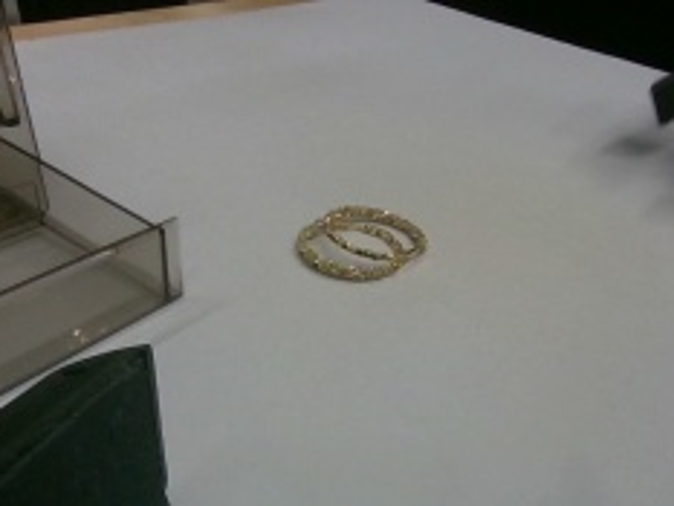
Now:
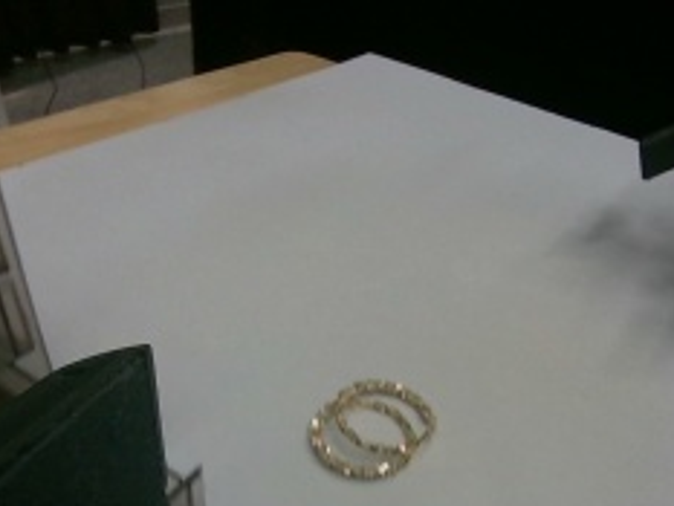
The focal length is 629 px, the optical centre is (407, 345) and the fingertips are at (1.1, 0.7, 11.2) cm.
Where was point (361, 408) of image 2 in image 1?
[351, 229]
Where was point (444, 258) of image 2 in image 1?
[446, 133]
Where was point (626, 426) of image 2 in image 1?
[627, 265]
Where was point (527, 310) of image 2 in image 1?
[529, 176]
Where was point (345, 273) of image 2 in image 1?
[345, 133]
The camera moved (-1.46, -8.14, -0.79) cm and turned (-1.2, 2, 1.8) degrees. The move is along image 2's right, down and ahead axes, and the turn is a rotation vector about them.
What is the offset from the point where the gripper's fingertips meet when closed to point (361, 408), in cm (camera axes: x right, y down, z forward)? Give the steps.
Same point in image 1: (351, 229)
Lens distortion: small
Without the rotation = (351, 229) rotated by (1.2, -2, -1.8) degrees = (325, 217)
Disparity in y = 217 - 408 = -191 px
Pixels from centre = 217 - 345 = -128 px
Depth = (focal length * move down - pixels from centre * move ahead) / disparity = (629 * (-8.14) - (-128) * (-0.79)) / (-191) = (-5120.06 - 101.12) / (-191) = -5221.18 / (-191) = 27.3 cm
Right of the camera = (x - centre x) * depth / focal length = (361 - 407) * 27.3 / 629 = -2.0 cm
Down from the camera = (y - centre y) * depth / focal length = (408 - 345) * 27.3 / 629 = 2.7 cm
Offset = (right, down, depth) - fingertips = (-2.0, 2.7, 27.3) - (1.1, 0.7, 11.2) = (-3.1, 2.0, 16.1) cm
Is that point where the fingertips would close? no
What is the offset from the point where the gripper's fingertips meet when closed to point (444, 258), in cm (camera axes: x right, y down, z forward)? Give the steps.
Same point in image 1: (446, 133)
Lens distortion: small
Without the rotation = (446, 133) rotated by (1.2, -2, -1.8) degrees = (417, 118)
Disparity in y = 118 - 258 = -140 px
Pixels from centre = 118 - 345 = -227 px
Depth = (focal length * move down - pixels from centre * move ahead) / disparity = (629 * (-8.14) - (-227) * (-0.79)) / (-140) = (-5120.06 - 179.33) / (-140) = -5299.39 / (-140) = 37.9 cm
Right of the camera = (x - centre x) * depth / focal length = (444 - 407) * 37.9 / 629 = 2.2 cm
Down from the camera = (y - centre y) * depth / focal length = (258 - 345) * 37.9 / 629 = -5.2 cm
Offset = (right, down, depth) - fingertips = (2.2, -5.2, 37.9) - (1.1, 0.7, 11.2) = (1.1, -5.9, 26.7) cm
Is that point where the fingertips would close? no
